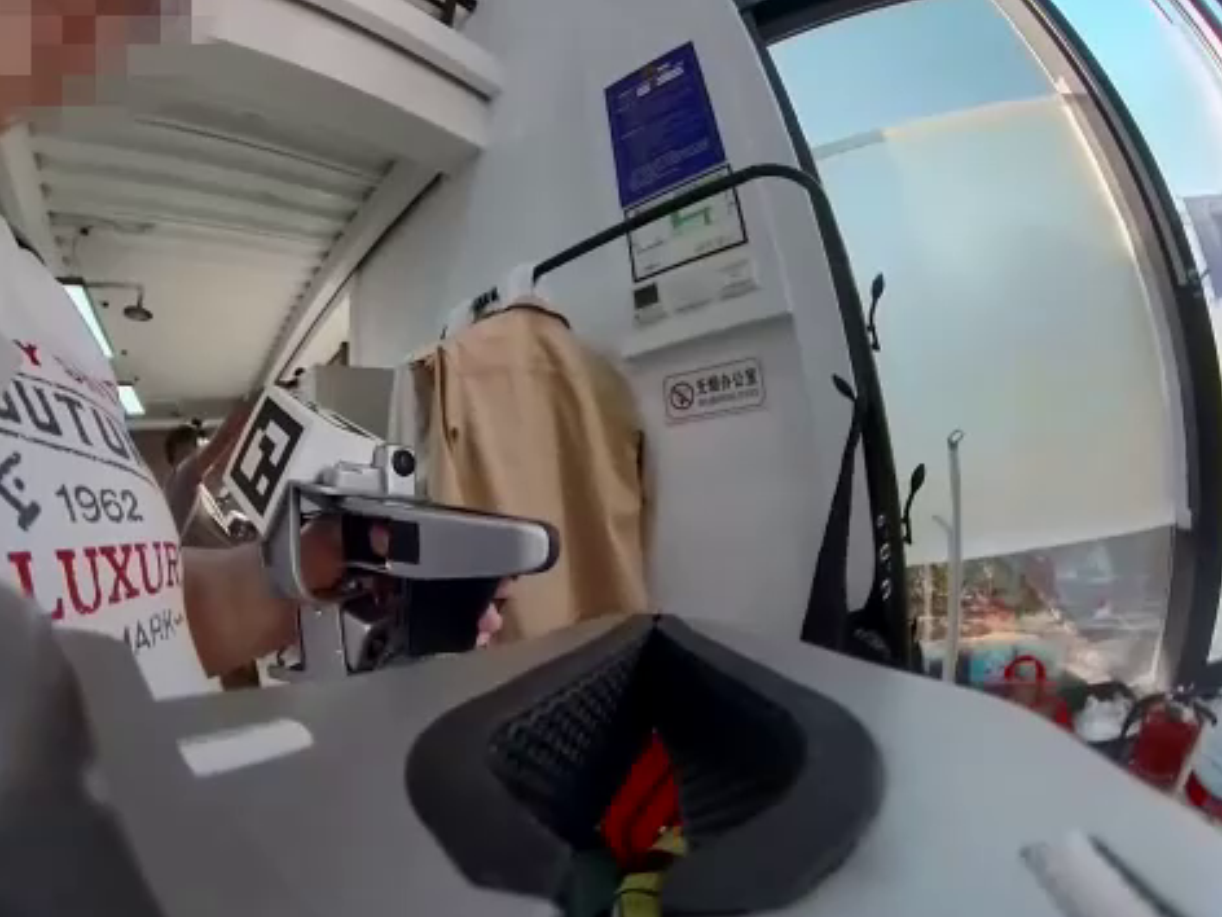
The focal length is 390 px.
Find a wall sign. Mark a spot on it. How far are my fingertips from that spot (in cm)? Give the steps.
Where the fingertips would meet: at (645, 611), depth ≈ 10.7 cm
Wall sign: at (728, 389), depth ≈ 88.6 cm
Ahead = object depth − fingertip depth = 88.6 − 10.7 = 77.9 cm
Right of the fingertips ≈ 14.2 cm
Down from the fingertips ≈ -13.9 cm
Distance = √(ahead² + right² + down²) = √(77.9² + 14.2² + (-13.9)²) = 80.4 cm
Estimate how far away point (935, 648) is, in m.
1.086
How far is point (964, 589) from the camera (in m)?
1.026
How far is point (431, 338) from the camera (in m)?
1.449
